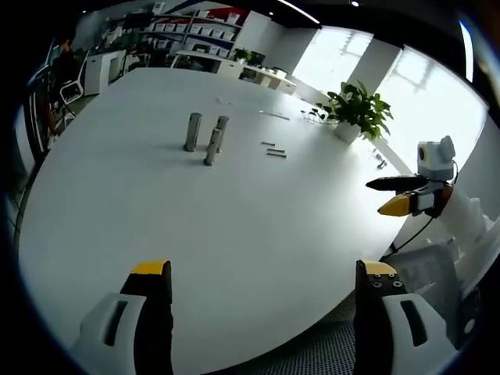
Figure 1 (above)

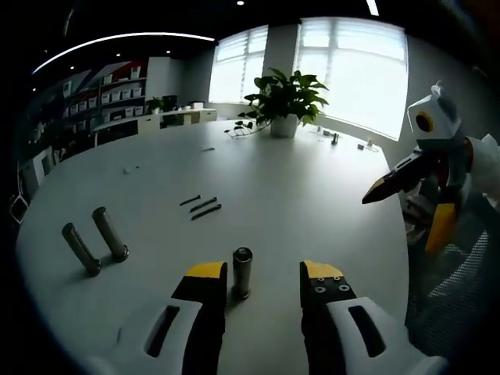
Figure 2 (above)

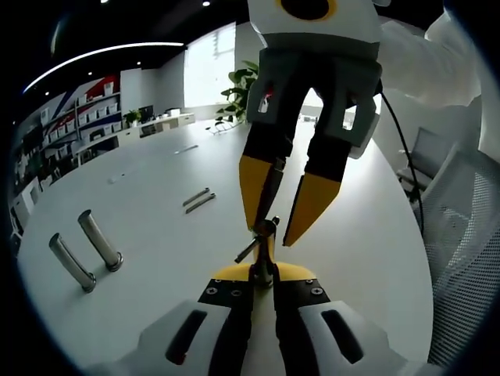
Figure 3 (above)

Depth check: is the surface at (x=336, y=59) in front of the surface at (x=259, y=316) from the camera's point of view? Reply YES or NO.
YES
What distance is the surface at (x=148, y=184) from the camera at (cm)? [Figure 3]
26.4
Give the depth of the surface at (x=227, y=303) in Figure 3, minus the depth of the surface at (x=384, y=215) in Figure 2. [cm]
-21.2
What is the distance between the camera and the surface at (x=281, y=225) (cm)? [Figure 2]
22.9
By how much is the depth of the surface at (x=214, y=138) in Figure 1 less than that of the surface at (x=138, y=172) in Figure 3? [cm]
8.6
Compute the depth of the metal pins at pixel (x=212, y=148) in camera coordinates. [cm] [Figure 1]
24.0
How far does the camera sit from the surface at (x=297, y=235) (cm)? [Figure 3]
9.1
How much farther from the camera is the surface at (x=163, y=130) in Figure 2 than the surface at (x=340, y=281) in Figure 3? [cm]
67.6
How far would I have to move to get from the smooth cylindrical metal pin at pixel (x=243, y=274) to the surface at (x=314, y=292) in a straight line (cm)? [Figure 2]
5.5
